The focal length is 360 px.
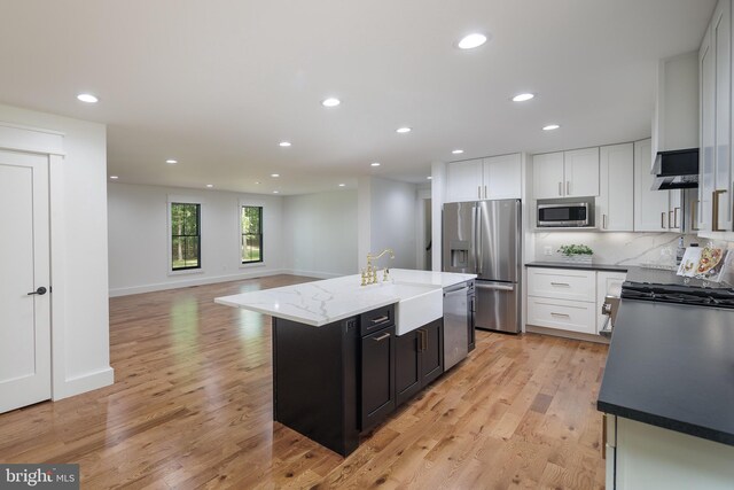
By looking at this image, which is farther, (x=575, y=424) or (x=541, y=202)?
(x=541, y=202)

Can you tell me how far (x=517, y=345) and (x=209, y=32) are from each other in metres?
4.33

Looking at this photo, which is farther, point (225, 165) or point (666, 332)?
point (225, 165)

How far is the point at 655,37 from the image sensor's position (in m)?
1.96

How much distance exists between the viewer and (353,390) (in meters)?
2.29

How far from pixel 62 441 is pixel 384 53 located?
3.26m

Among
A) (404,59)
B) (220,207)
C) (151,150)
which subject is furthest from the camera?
(220,207)

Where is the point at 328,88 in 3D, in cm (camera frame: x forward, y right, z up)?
(262, -28, 112)

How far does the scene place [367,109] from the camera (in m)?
3.09

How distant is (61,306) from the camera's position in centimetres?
313

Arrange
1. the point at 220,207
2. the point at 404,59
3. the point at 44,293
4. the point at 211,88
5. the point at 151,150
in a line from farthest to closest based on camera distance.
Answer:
the point at 220,207, the point at 151,150, the point at 44,293, the point at 211,88, the point at 404,59

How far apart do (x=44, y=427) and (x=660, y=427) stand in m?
3.63

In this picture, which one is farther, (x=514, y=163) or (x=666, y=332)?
(x=514, y=163)

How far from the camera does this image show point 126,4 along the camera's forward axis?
161 cm

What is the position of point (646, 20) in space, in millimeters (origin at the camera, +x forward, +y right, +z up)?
(1802, 1383, 1113)

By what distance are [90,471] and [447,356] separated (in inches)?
107

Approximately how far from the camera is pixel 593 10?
1712 millimetres

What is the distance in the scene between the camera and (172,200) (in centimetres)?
860

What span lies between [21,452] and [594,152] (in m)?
6.05

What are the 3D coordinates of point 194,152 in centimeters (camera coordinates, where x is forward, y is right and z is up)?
(467, -221, 119)

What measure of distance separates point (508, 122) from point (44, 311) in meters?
4.45

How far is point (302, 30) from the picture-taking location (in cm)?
185

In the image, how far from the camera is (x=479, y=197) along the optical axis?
520cm
